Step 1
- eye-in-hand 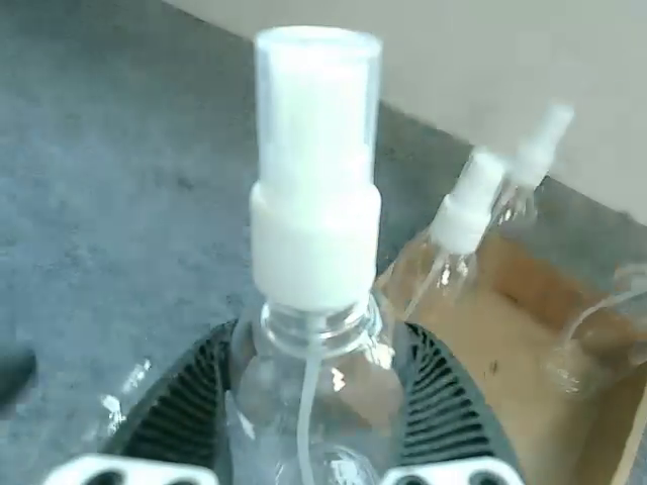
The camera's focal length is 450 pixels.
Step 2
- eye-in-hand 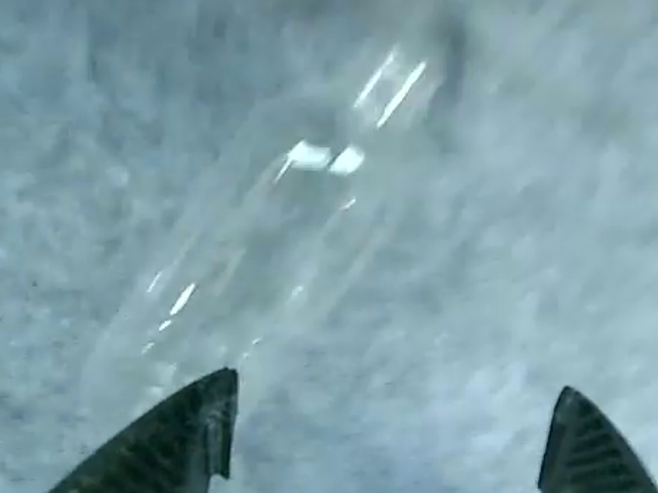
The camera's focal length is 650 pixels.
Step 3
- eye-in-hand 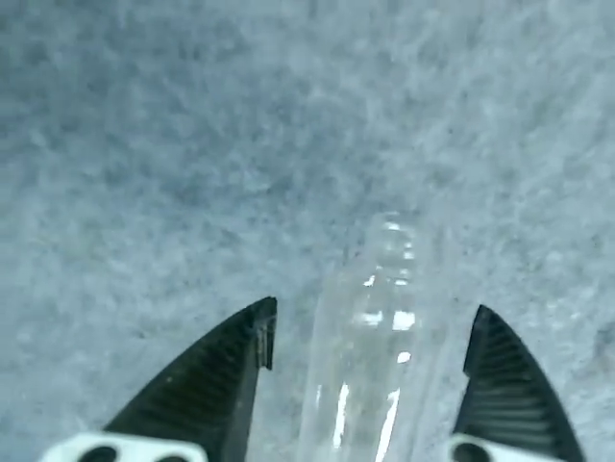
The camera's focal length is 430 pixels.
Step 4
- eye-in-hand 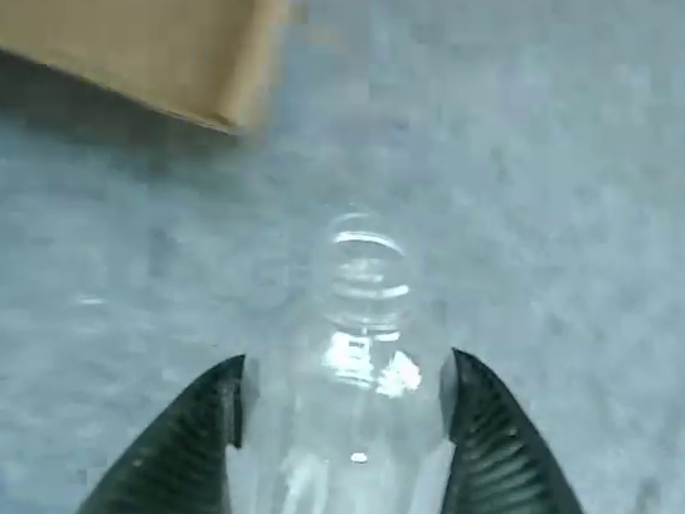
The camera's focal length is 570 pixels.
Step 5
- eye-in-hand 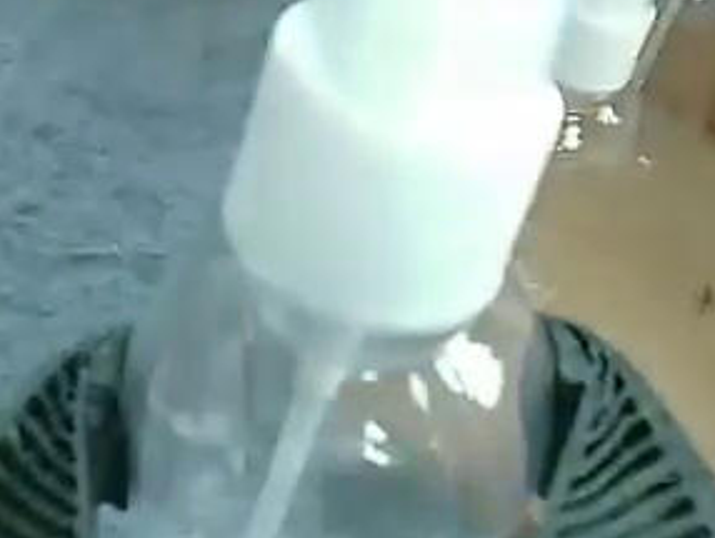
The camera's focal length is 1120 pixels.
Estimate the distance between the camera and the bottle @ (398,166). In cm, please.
8.8
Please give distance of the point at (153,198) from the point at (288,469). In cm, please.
24.8
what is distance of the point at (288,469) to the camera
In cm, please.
10.5
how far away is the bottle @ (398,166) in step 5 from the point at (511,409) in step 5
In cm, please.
3.0
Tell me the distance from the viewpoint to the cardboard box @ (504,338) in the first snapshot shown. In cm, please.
30.1
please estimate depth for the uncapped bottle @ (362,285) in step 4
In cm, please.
20.9
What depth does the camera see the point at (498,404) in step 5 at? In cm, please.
10.5
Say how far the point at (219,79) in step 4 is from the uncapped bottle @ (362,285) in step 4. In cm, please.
8.9
